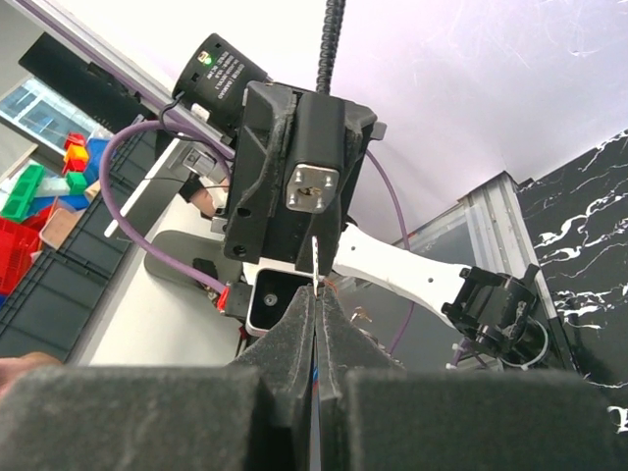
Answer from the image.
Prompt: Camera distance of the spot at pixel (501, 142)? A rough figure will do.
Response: 68 centimetres or so.

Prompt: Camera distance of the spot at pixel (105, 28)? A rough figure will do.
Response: 60 centimetres or so.

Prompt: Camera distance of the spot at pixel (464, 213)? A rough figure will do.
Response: 76 centimetres or so.

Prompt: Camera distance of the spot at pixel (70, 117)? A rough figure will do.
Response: 294 centimetres or so.

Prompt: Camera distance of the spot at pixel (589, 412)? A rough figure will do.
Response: 3 centimetres or so.

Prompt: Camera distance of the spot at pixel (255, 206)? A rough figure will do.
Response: 21 centimetres or so.

